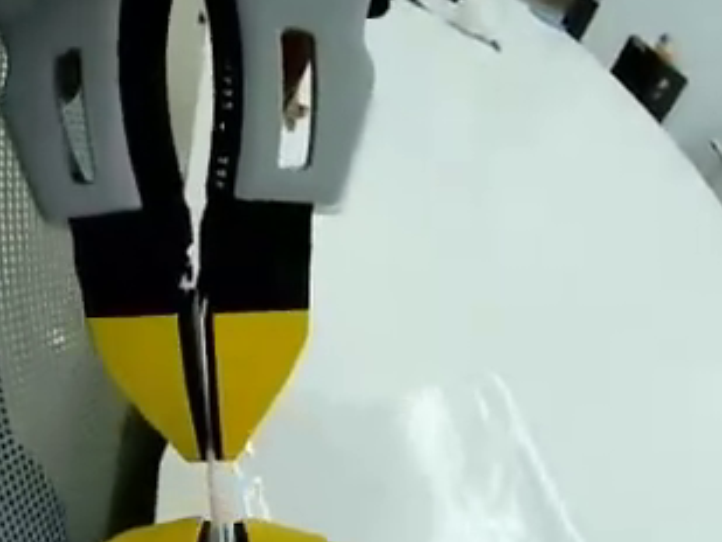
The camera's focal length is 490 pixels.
Tell me the distance from the camera to the spot at pixel (x=440, y=115). Measure in m. Reply in plain English.
Depth: 0.501 meters.

Estimate the distance from the camera to the spot at pixel (x=164, y=475). Measure in m. Reply in plain English.
Somewhere near 0.177 meters.

How far from the camera would you say the spot at pixel (x=389, y=253) is (m)? Reply in plain English.
0.321 meters.

The spot at pixel (x=164, y=475) to the spot at pixel (x=157, y=377), how far (m)? Reply in plain English.
Best guess: 0.097 meters.

How far from the camera would you say the spot at pixel (x=405, y=265) is (m)? Reply in plain English.
Its depth is about 0.320 meters.

